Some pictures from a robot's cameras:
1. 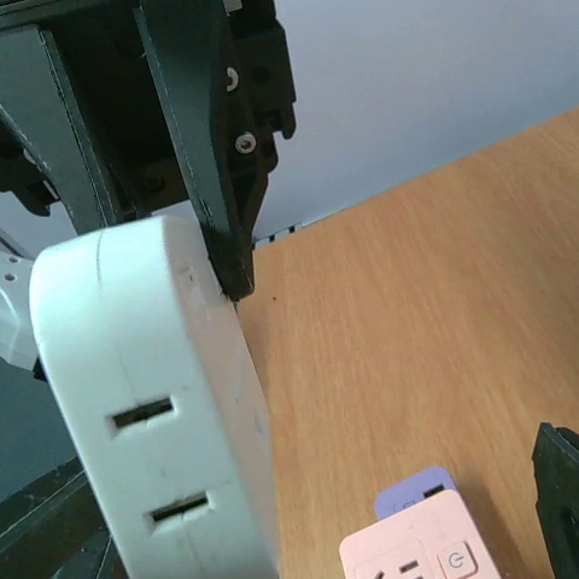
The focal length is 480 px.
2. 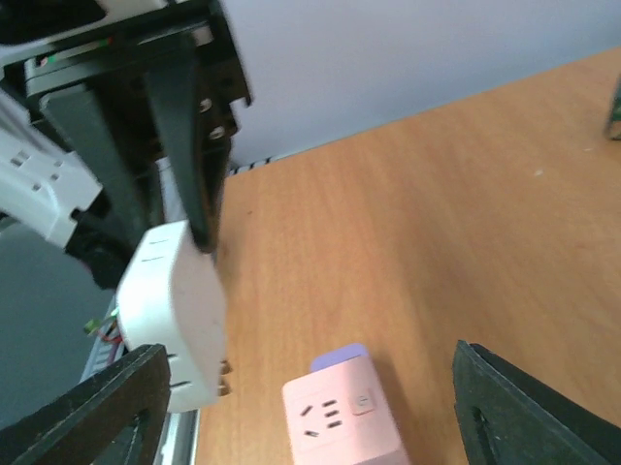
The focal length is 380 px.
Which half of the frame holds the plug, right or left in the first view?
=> Right
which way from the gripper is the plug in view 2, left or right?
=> Left
